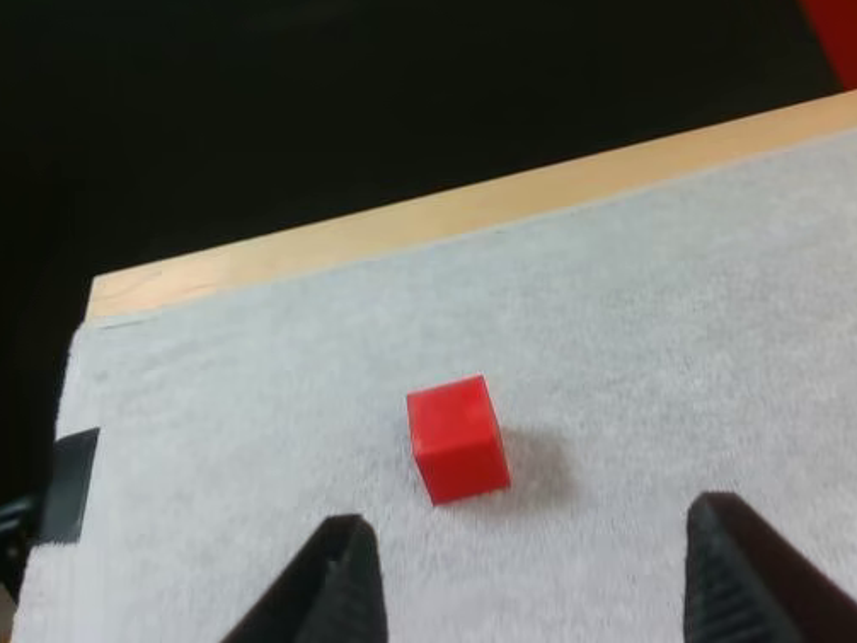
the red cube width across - 40 millimetres.
